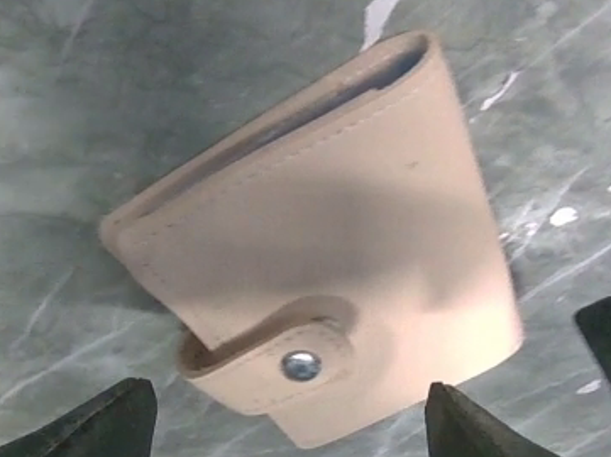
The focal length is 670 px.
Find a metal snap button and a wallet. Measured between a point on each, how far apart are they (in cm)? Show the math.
Metal snap button: pixel (300, 364), depth ≈ 15.6 cm
Wallet: pixel (322, 251), depth ≈ 14.3 cm
Gap across the image ≈ 2.6 cm
Depth gap = 15.6 − 14.3 = 1.3 cm
Total distance = √(gap across the image² + depth gap²) = √(2.6² + 1.3²) = 2.9 cm
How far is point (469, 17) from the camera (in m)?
0.134
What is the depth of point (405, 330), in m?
0.170
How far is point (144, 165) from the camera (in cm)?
13.6
